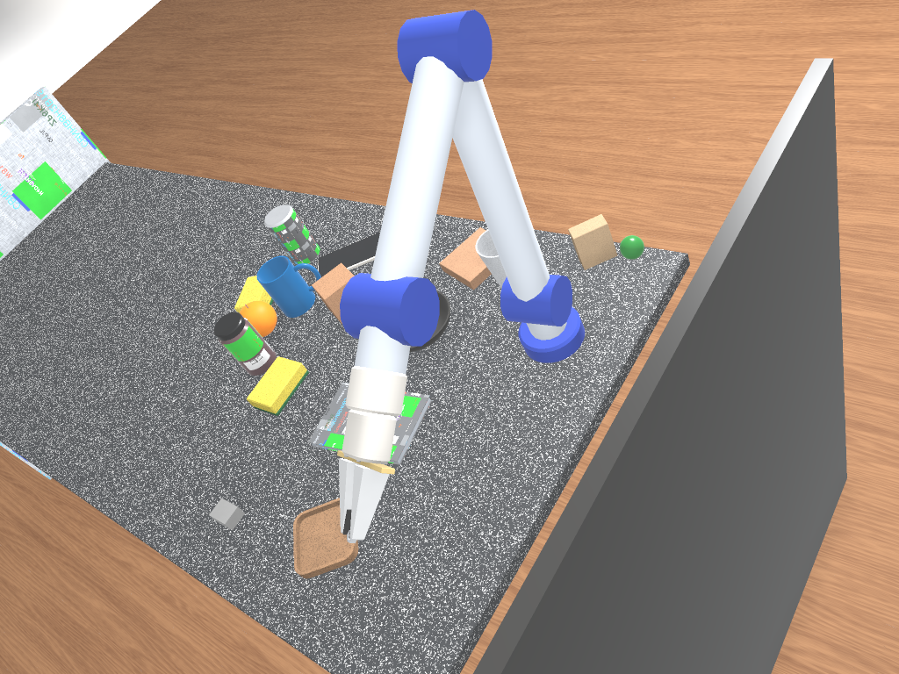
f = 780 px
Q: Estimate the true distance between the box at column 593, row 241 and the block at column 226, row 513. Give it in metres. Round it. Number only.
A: 0.7
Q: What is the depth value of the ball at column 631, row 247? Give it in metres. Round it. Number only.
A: 1.3
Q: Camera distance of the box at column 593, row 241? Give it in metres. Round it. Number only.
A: 1.3
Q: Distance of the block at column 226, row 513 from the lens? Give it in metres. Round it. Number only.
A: 1.2
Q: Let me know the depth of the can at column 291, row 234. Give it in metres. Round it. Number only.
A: 1.6
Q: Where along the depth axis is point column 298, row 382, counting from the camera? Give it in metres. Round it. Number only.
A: 1.4
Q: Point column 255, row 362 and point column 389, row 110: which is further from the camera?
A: point column 389, row 110
